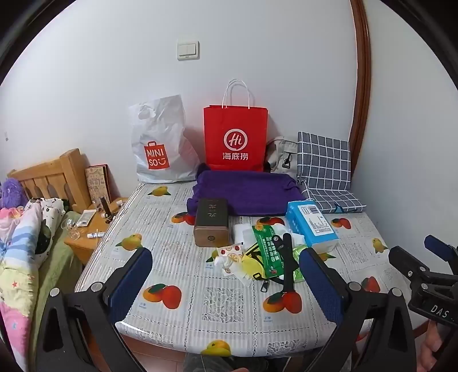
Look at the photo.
Could you figure out which of the purple towel and the green snack packet is farther away?
The purple towel

Could you figure out which of the wooden nightstand and the white Miniso bag at (160, 149) is farther away?
The wooden nightstand

Could you figure out which of the red paper bag at (235, 137) and the blue tissue pack is farther away?
The red paper bag

Could you figure out which of the grey checked cushion and the dark box is farther away?
The grey checked cushion

Determine the physical width of the dark box.
8.0cm

